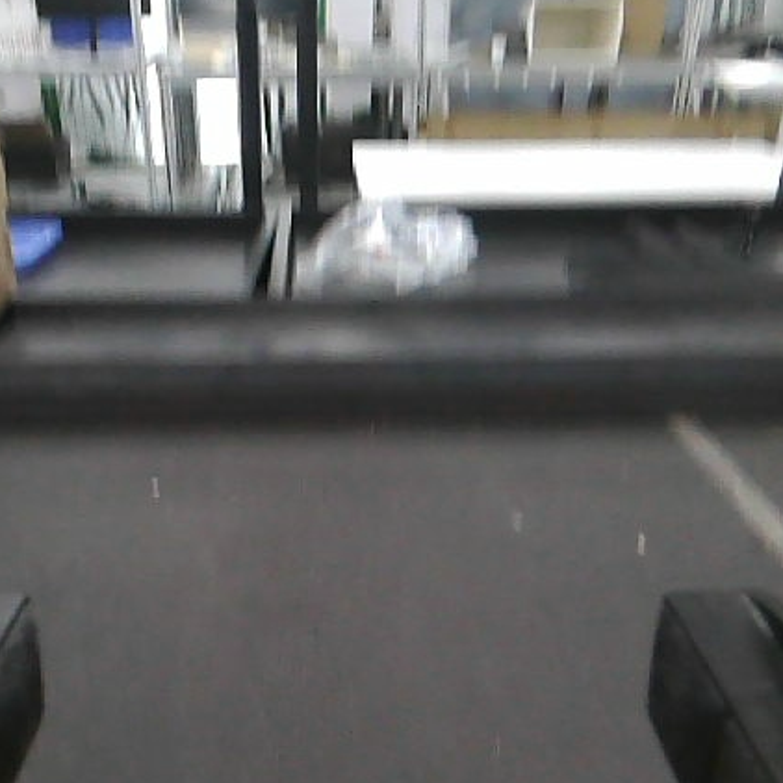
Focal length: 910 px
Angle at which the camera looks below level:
27 deg
